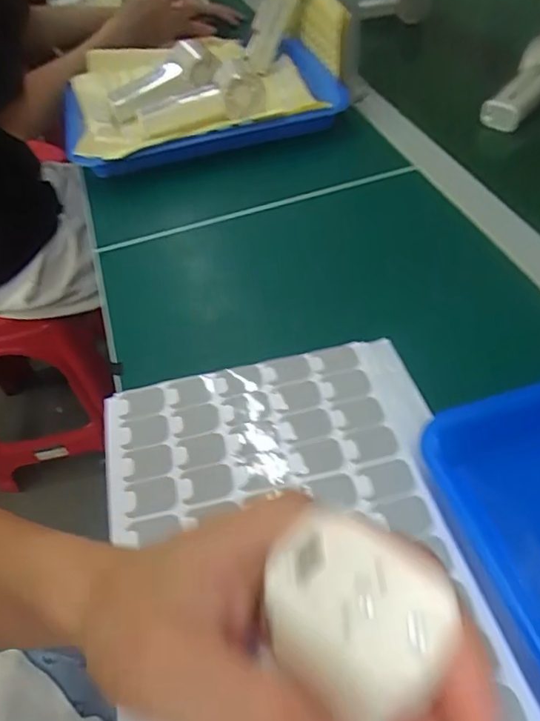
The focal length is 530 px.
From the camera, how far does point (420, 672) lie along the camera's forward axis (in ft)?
0.34

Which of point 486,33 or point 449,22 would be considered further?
point 486,33

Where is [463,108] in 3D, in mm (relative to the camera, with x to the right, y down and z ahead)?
(434, -563, 1226)

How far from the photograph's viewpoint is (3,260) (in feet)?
2.66

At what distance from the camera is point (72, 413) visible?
1.41 metres

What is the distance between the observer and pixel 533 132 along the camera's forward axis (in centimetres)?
65.5

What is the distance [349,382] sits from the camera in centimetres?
38.8

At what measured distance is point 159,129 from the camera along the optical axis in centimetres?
65.7

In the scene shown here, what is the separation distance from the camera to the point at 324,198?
0.58 meters

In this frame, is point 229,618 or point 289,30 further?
point 289,30

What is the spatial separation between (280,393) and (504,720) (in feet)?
0.75

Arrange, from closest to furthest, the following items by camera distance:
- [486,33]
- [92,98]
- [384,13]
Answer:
[92,98], [384,13], [486,33]

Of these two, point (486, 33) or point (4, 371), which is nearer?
point (486, 33)

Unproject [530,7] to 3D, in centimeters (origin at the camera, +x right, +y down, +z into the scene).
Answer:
(54.4, -73.4, 115.0)

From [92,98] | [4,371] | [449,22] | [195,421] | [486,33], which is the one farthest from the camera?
[4,371]

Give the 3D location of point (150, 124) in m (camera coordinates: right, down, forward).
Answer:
(-0.144, -0.284, 0.656)

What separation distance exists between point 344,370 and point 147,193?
398 mm

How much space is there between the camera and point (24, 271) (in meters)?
0.85

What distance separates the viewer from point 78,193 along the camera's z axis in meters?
1.03

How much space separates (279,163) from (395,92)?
49.5 centimetres

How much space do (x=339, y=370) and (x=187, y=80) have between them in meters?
0.51

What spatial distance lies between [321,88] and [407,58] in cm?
38.1

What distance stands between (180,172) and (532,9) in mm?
984
